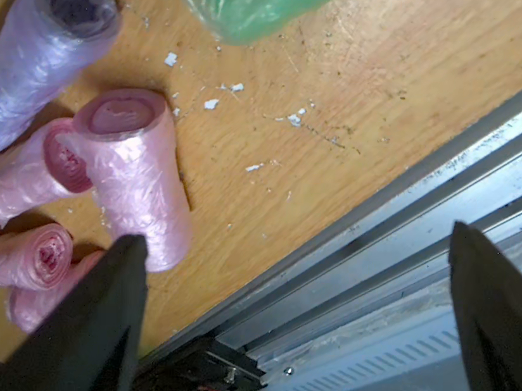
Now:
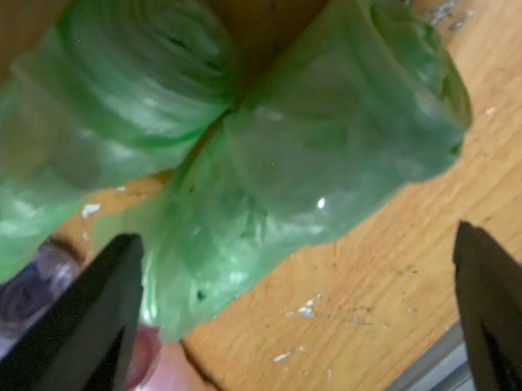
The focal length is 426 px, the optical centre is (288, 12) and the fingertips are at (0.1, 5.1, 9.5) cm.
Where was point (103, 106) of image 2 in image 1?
out of view
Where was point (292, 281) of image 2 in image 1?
[296, 82]
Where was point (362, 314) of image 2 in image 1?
[341, 134]
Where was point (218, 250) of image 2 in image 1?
out of view
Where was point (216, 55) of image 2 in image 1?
out of view
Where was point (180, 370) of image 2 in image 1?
[167, 151]
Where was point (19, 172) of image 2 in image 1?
out of view
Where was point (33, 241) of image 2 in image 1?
out of view
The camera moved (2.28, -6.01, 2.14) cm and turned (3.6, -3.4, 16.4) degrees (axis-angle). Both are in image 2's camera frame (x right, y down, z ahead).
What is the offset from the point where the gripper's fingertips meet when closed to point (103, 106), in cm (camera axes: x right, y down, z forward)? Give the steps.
Match in image 1: out of view, so can't triangulate
Depth ≈ 7.7 cm
Right of the camera = (x - centre x) * depth / focal length = (103 - 288) * 7.7 / 426 = -3.3 cm
Down from the camera = (y - centre y) * depth / focal length = (106 - 12) * 7.7 / 426 = 1.7 cm
Offset = (right, down, depth) - fingertips = (-3.3, 1.7, 7.7) - (0.1, 5.1, 9.5) = (-3.4, -3.4, -1.8) cm
If I closed now, would that point be between the fingertips? no
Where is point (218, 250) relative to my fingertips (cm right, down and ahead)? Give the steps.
Match in image 1: out of view, so can't triangulate
Depth ≈ 9.4 cm
Right of the camera ≈ -1.5 cm
Down from the camera ≈ 4.9 cm
Offset = (right, down, depth) - fingertips = (-1.5, 4.9, 9.4) - (0.1, 5.1, 9.5) = (-1.6, -0.2, -0.1) cm
If I closed now, would that point be between the fingertips? yes
